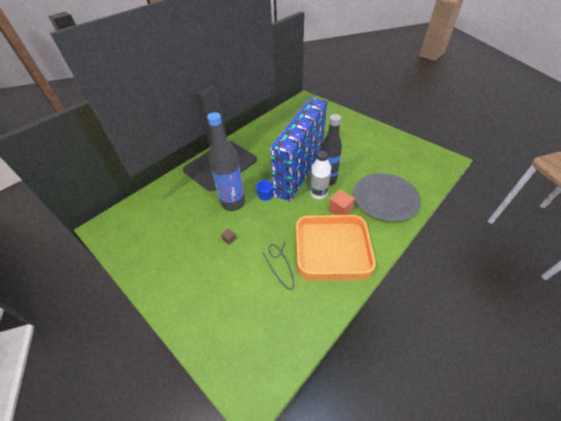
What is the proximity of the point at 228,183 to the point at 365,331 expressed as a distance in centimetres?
99.9

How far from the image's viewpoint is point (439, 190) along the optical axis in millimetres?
942

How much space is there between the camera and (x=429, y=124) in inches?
95.51

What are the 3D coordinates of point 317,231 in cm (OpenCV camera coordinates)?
(10.5, 5.8, 85.0)

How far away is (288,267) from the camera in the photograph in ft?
2.551

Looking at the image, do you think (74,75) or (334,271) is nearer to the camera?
(74,75)

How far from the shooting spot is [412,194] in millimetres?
918

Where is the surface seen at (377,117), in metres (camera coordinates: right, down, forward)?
(0.806, -0.770, 2.504)

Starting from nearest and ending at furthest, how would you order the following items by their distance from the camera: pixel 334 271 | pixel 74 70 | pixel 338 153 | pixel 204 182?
pixel 74 70 < pixel 334 271 < pixel 338 153 < pixel 204 182

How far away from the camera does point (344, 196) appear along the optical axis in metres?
0.870

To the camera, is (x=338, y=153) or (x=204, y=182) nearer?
(x=338, y=153)

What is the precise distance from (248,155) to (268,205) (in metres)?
0.242

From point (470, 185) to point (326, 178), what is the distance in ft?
5.124

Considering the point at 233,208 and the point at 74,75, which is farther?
the point at 233,208

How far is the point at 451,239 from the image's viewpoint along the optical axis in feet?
5.573

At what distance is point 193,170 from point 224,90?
0.938 ft

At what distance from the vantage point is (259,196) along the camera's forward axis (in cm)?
93.4

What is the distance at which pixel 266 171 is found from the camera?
1.023m

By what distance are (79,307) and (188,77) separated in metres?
1.338

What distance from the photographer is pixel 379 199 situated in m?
0.920

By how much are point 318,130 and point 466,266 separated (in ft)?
3.944

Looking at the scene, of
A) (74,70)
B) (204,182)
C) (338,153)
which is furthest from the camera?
(204,182)

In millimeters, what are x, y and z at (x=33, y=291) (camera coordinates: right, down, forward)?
(-1285, 422, 1567)
